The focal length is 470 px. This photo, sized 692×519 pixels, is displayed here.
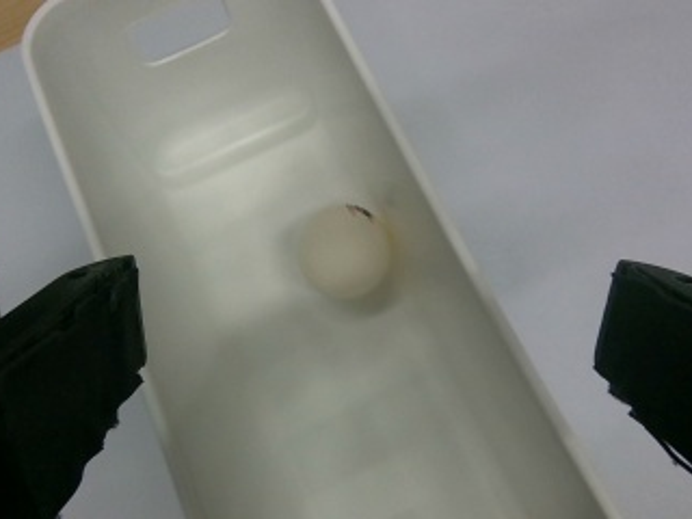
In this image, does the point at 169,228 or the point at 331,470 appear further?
the point at 169,228

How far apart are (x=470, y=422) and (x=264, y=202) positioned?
138 mm

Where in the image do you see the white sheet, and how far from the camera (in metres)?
(602, 139), 0.232 metres

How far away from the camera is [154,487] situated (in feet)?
0.676

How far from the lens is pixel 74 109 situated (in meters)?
0.166

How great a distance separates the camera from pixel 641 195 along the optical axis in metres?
0.225

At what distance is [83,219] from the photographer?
0.132 metres

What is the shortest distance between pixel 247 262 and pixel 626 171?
186 millimetres

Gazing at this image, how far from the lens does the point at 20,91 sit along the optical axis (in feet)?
0.833

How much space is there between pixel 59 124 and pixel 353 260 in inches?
5.03

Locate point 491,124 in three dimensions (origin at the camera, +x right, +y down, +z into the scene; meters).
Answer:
(0.072, -0.067, 0.236)

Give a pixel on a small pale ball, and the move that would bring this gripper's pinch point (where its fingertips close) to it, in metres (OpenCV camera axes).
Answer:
(347, 251), offset (-0.005, -0.011, 0.106)

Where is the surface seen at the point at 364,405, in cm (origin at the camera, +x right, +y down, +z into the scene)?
(0.8, 6.5, 20.8)

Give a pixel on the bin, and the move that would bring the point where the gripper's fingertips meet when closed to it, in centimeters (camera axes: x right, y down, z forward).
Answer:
(193, 120), offset (-8.0, -7.6, 11.4)

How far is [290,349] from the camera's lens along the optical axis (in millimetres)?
214

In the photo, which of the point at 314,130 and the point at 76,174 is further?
the point at 314,130

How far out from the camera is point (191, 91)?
0.212 metres

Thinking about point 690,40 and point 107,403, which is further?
point 690,40

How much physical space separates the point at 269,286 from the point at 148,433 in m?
0.087

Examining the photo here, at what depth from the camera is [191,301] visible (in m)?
0.218
